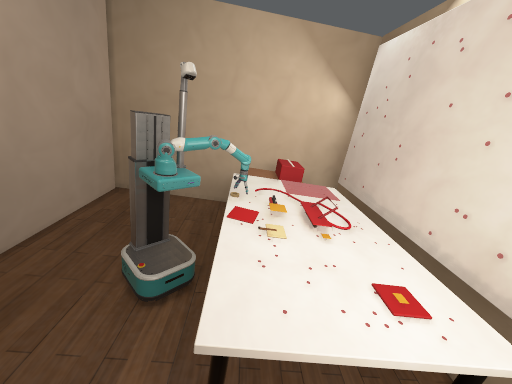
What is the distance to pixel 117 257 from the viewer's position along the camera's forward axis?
1.882 metres

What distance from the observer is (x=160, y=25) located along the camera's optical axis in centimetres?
256.6

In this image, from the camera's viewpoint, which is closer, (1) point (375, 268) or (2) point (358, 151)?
(1) point (375, 268)

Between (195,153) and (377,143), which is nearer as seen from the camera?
(377,143)

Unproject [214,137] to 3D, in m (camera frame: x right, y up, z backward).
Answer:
(-0.265, 0.347, -1.408)

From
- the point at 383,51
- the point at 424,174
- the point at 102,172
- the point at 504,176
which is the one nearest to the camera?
the point at 504,176

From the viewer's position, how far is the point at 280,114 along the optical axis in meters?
2.948

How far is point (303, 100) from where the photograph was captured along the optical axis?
289.8cm

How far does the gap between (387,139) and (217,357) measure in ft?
6.564

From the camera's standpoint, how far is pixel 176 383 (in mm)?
1117

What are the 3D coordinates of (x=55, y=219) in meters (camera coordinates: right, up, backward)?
(-1.983, -0.272, -2.184)

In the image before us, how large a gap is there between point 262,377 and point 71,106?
9.197ft

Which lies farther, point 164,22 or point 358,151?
point 164,22

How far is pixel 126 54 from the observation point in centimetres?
265.3

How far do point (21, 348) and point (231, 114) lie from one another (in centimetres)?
271.1

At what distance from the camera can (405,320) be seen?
808mm

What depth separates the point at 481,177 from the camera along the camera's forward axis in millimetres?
1128

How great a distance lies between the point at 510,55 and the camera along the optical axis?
1.077 meters

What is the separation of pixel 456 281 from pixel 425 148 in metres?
0.884

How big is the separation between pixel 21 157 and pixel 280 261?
2.196 m

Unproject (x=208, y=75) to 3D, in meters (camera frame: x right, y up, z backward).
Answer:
(-0.594, 1.456, -2.760)

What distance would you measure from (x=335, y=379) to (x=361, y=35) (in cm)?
338.2

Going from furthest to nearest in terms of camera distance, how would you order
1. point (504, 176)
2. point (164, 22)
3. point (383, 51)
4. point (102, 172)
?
point (102, 172) > point (164, 22) > point (383, 51) > point (504, 176)
